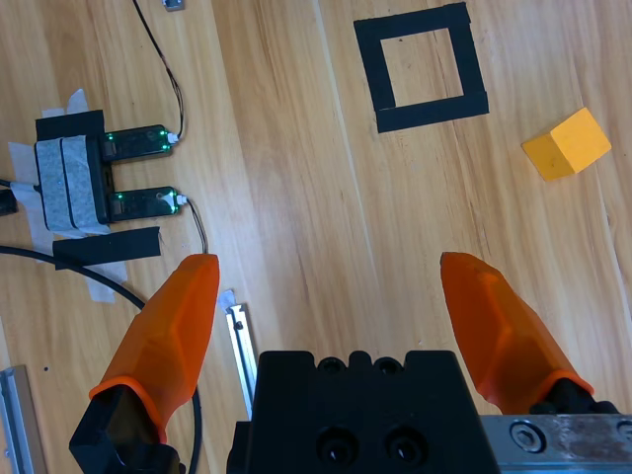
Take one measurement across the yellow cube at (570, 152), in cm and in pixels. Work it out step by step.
Real span ≈ 3.9 cm
Edge pixels: (555, 127), (581, 170)
Apparent span = sqrt((581 - 555)^2 + (170 - 127)^2) = 50 px
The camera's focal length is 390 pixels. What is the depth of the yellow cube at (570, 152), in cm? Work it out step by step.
Depth = focal length * real span / apparent span = 390 * 3.9 / 50 = 30.4 cm
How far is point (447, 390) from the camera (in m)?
0.07
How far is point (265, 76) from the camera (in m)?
0.33
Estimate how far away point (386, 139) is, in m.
0.34
